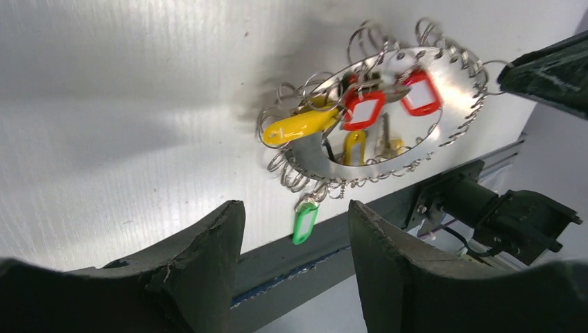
- With the camera turned upside down around its lens axis, which side of the red tag at x=421, y=102 would the green tag at x=305, y=220 be on, left or right?
= right
- If the red tag at x=421, y=102 were pushed straight toward the green tag at x=305, y=220, which way would it move from the camera's view, left or right?
= left
- Pushing a blind up over this picture from the bottom, which disappears first: the red tag at x=421, y=102 or the green tag at x=305, y=220?
= the green tag
